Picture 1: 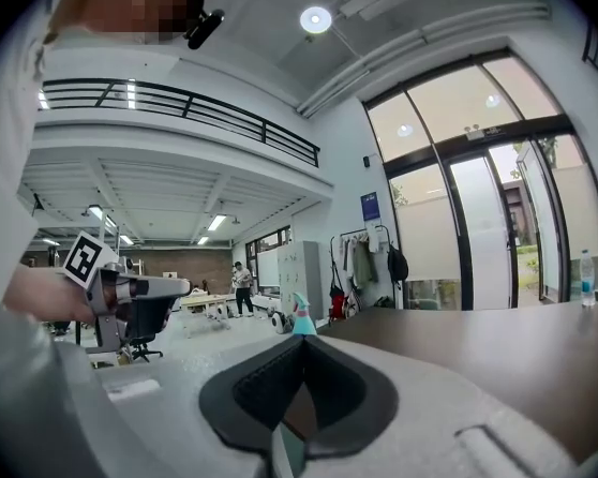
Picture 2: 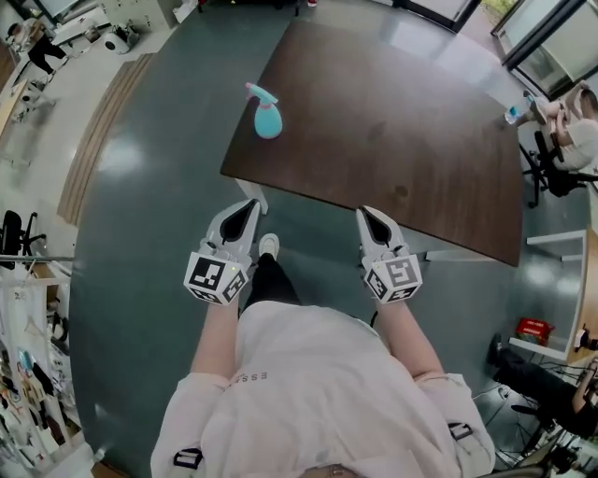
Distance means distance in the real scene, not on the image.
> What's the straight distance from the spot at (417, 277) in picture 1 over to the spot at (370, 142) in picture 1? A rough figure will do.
Roughly 8 ft.
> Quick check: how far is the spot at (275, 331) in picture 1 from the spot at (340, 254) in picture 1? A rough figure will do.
Approximately 7 ft.
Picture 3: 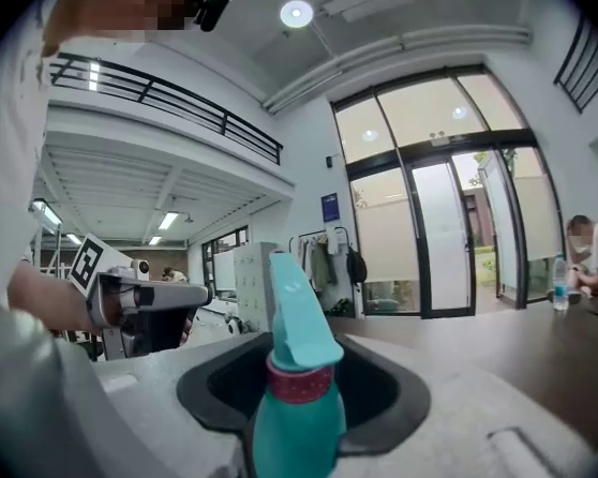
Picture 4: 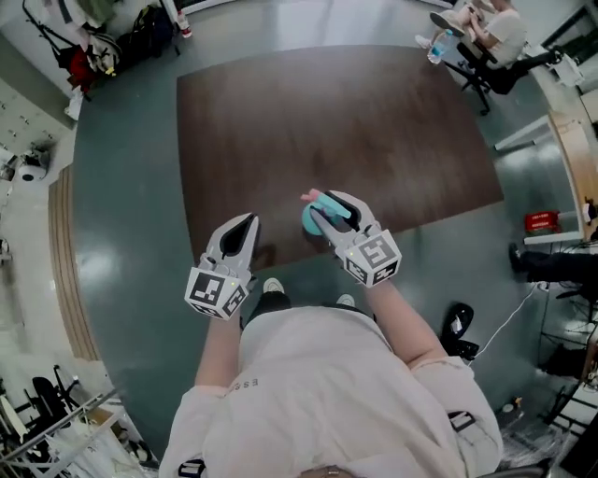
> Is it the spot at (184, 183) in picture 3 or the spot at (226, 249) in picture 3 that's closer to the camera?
The spot at (184, 183) in picture 3, it seems.
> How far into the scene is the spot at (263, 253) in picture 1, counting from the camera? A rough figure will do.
18 ft.
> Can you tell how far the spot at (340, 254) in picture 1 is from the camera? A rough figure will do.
Approximately 8 ft.
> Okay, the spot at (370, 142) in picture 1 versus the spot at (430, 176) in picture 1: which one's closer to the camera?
Going with the spot at (430, 176) in picture 1.
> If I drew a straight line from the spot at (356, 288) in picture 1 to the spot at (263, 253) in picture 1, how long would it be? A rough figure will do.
I get 12 ft.
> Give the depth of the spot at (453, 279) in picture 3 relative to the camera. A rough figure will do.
Somewhere near 6 ft.
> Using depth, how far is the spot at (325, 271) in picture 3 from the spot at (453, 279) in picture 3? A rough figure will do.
They're about 6 ft apart.
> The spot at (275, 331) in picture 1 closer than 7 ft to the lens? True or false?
False.
